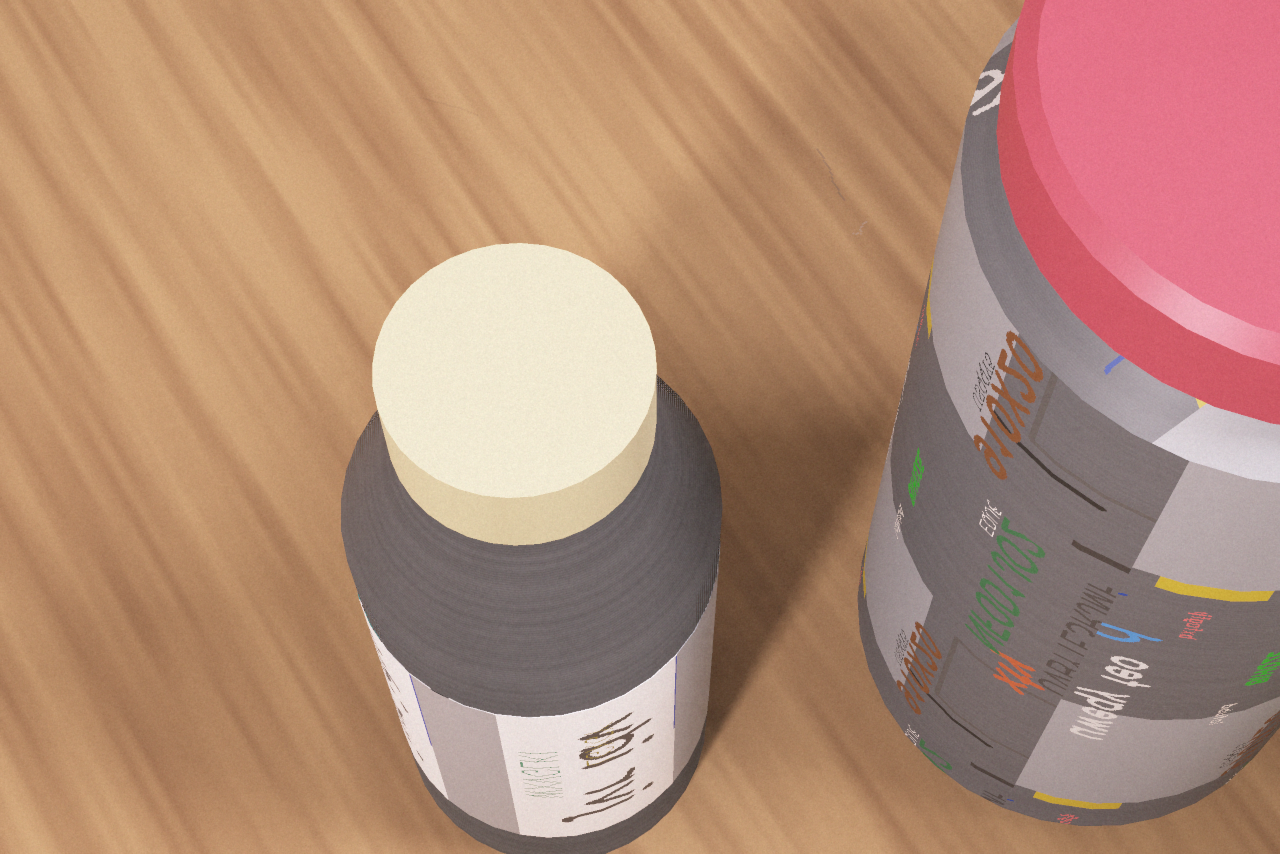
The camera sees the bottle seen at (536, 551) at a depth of 24.2 cm.
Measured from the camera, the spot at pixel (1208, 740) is 29.3 cm away.
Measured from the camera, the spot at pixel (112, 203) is 38.2 cm away.
